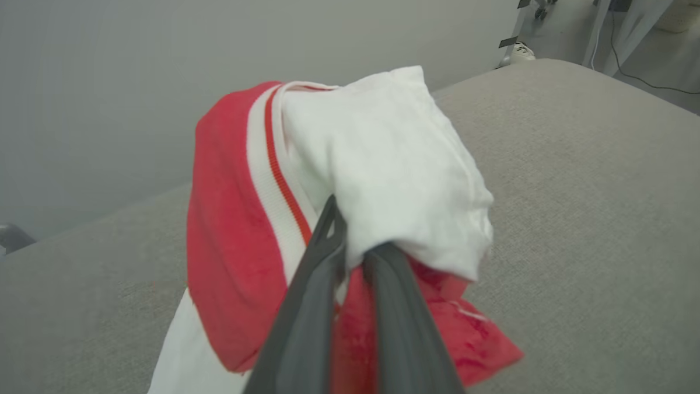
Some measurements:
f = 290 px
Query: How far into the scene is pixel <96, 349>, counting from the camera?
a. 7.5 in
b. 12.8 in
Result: a
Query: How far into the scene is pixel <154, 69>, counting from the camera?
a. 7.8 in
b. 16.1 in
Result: b
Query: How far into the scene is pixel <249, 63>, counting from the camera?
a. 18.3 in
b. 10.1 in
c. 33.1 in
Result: a
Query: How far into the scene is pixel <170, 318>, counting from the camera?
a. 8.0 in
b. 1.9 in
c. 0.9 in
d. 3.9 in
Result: a
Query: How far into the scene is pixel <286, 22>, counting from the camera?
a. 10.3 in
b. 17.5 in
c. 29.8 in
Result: b
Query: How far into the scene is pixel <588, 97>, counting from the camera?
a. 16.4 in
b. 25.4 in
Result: a
